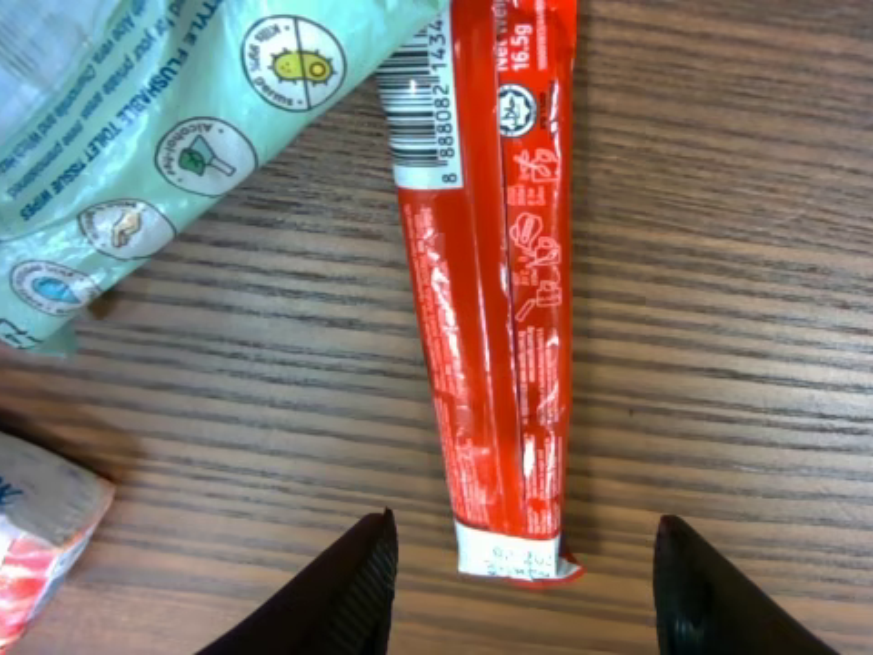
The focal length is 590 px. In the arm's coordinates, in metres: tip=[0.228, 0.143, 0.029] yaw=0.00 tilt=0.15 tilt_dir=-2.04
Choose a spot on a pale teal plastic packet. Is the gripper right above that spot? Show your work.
Pale teal plastic packet: pixel (199, 79)
Where the gripper would land: (533, 423)
Offset right in the picture ≈ -0.041 m
Offset up in the picture ≈ 0.067 m
Picture right, in the arm's axes = (cos(yaw), sin(yaw)) = (cos(0.00), sin(0.00)) = (1.000, 0.000)
Picture up, in the arm's axes = (-sin(yaw), cos(yaw)) = (0.000, 1.000)
Move = offset right * picture right + offset up * picture up = -0.041 * (1.000, 0.000) + 0.067 * (0.000, 1.000) = (-0.041, 0.067) m
New position = tip + move = (0.228, 0.143) + (-0.041, 0.067) = (0.187, 0.210) m
Distance to move = sqrt((-0.041)^2 + 0.067^2) = 0.079 m
Lined up (within 0.02 m)? 0.079 >= 0.02, so no
